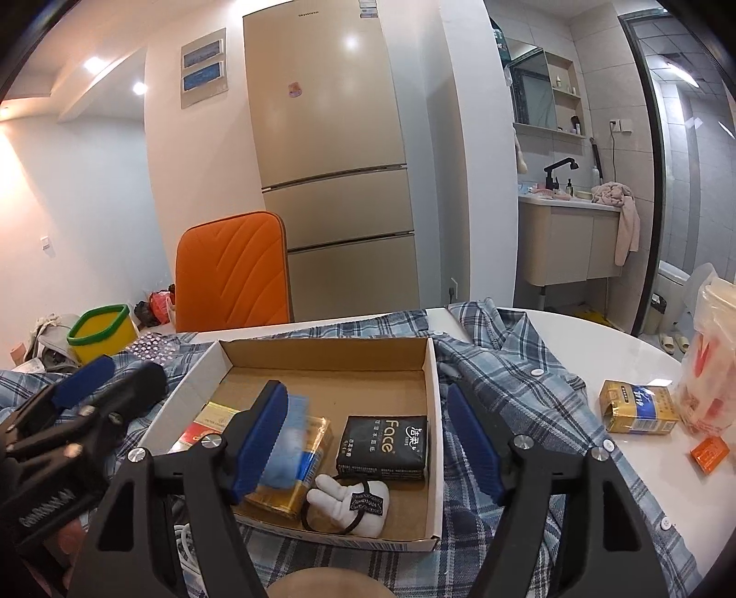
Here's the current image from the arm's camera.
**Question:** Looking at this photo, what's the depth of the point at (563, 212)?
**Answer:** The depth is 99.8 centimeters.

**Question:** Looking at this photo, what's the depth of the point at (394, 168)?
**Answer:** The depth is 88.2 centimeters.

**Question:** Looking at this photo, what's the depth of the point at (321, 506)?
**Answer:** The depth is 14.3 centimeters.

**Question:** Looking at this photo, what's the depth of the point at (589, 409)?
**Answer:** The depth is 17.6 centimeters.

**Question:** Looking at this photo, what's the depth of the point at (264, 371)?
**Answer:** The depth is 29.8 centimeters.

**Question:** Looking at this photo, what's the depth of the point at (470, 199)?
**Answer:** The depth is 100.1 centimeters.

